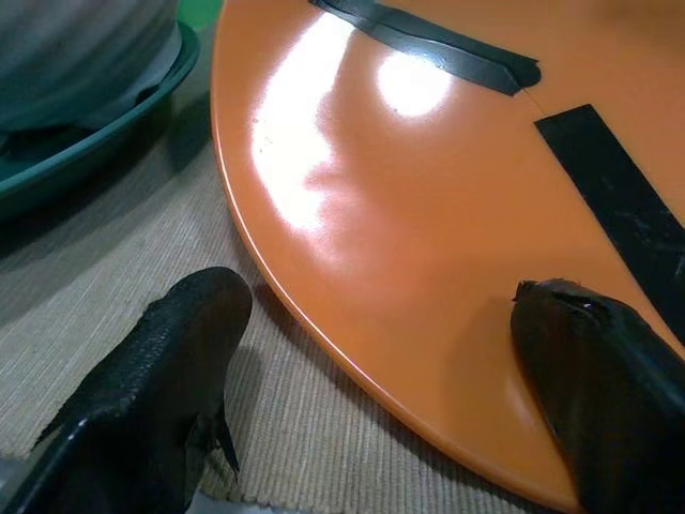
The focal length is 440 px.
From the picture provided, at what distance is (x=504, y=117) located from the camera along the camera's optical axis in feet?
0.470

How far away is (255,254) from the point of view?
0.111 metres

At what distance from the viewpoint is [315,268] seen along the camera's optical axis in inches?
4.37

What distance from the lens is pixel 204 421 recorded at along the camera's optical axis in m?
0.078

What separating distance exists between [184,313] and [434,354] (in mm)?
55

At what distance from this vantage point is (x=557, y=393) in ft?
0.273

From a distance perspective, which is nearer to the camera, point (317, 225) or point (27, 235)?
point (317, 225)

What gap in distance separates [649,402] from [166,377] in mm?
69

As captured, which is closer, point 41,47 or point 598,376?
point 598,376

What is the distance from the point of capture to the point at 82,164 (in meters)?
0.144

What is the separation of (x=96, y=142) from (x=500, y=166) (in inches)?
4.82

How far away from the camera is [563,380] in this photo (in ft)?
0.264

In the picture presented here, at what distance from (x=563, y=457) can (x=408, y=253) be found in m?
0.057

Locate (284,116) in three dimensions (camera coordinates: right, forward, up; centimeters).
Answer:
(-1.9, 14.0, 4.6)

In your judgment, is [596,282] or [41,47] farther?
[41,47]

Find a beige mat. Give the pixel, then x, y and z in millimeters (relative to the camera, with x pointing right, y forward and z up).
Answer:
[119,311], at (-64, 124, -15)

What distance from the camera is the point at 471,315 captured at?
4.14 inches

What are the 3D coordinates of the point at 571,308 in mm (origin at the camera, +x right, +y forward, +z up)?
(41, 78, -9)
